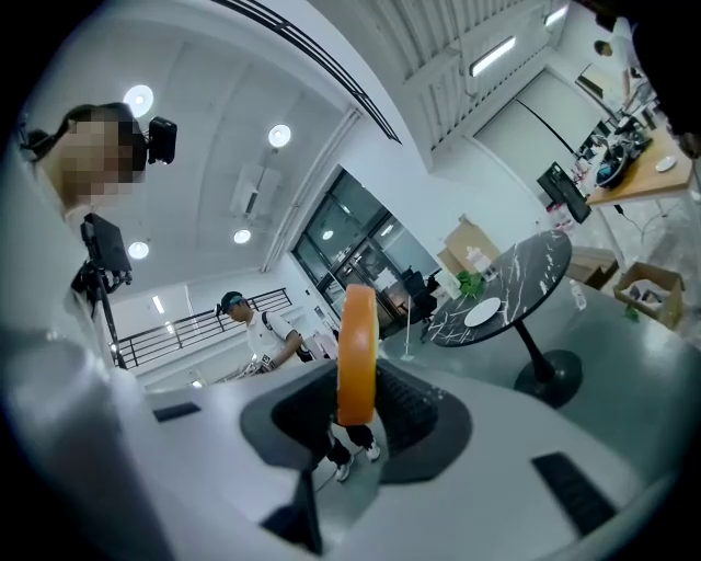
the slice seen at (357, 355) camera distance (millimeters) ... 91
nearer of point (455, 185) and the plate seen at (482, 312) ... plate seen at (482, 312)
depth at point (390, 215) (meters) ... 4.008
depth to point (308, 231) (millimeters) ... 5596
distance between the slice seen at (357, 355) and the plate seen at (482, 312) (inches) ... 25.5
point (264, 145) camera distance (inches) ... 127.6
